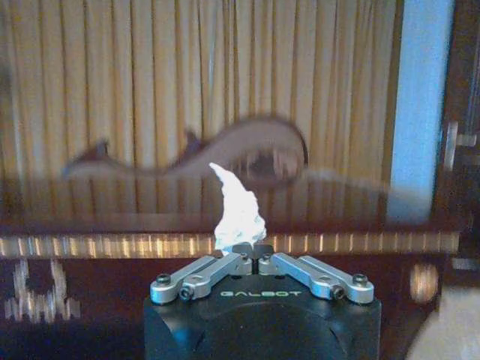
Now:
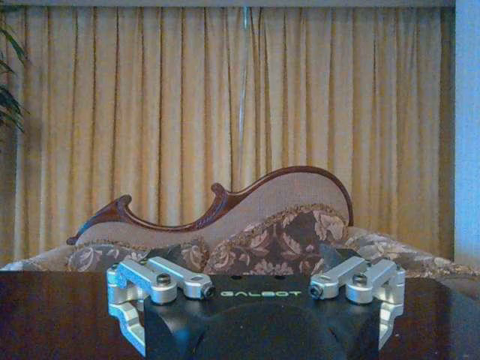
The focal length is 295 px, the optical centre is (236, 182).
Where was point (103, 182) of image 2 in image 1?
[78, 131]
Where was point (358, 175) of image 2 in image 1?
[316, 127]
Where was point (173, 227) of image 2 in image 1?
[149, 169]
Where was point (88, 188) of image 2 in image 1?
[64, 137]
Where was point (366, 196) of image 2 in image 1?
[322, 146]
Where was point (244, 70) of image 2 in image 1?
[214, 23]
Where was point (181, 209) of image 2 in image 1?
[155, 157]
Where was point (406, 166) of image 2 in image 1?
[358, 119]
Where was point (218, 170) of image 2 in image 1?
[190, 120]
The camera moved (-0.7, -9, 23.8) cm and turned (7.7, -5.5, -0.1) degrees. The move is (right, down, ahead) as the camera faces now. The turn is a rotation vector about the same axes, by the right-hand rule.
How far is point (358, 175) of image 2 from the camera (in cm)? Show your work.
Same point in image 1: (316, 127)
Lens distortion: small
Without the rotation = (316, 127) rotated by (-7.7, 5.5, 0.1) degrees = (346, 166)
Shift in x = 346 - 358 = -12 px
Pixels from centre = 346 - 236 = 110 px
Depth = (focal length * move right - pixels from centre * move ahead) / shift = (295 * (-0.7) - 110 * 23.8) / (-12) = (-206.5 - 2618) / (-12) = -2824.5 / (-12) = 235.4 cm
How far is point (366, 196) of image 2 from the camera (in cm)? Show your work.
Same point in image 1: (322, 146)
Lens distortion: small
Without the rotation = (322, 146) rotated by (-7.7, 5.5, 0.1) degrees = (353, 185)
Shift in x = 353 - 366 = -13 px
Pixels from centre = 353 - 236 = 117 px
Depth = (focal length * move right - pixels from centre * move ahead) / shift = (295 * (-0.7) - 117 * 23.8) / (-13) = (-206.5 - 2784.6) / (-13) = -2991.1 / (-13) = 230.1 cm
